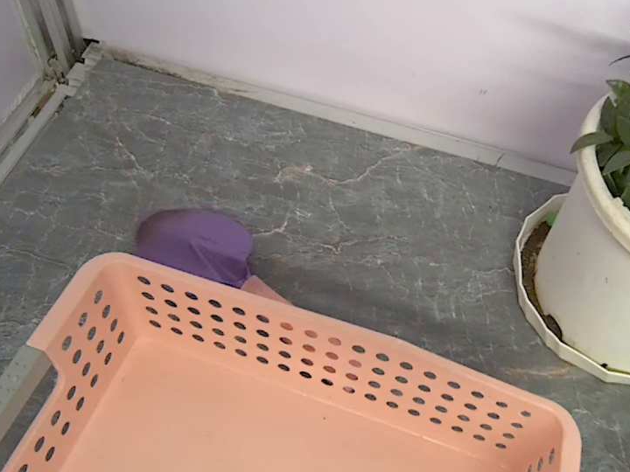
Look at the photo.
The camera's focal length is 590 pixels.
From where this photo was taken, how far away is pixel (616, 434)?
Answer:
15.6 in.
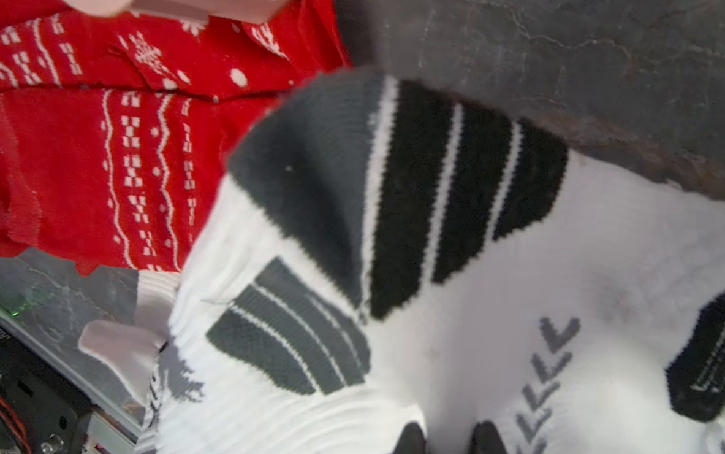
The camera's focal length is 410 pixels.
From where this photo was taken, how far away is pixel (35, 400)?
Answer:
13.0 in.
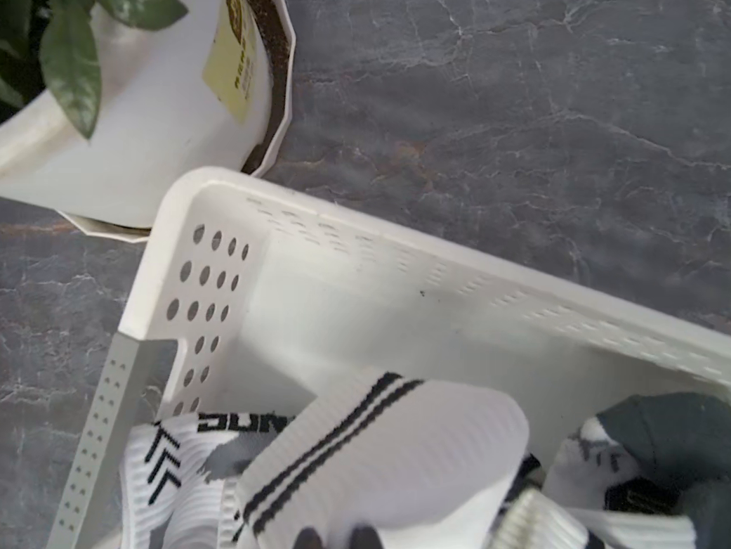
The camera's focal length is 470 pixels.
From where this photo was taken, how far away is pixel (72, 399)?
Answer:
9.7 in.
